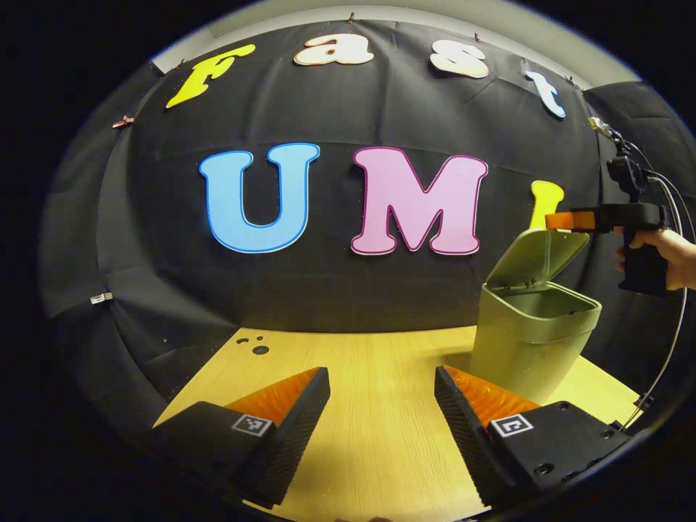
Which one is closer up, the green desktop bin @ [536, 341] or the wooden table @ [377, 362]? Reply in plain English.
The green desktop bin is closer to the camera.
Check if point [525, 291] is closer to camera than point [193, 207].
yes
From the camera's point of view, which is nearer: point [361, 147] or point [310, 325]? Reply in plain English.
Closer: point [361, 147]
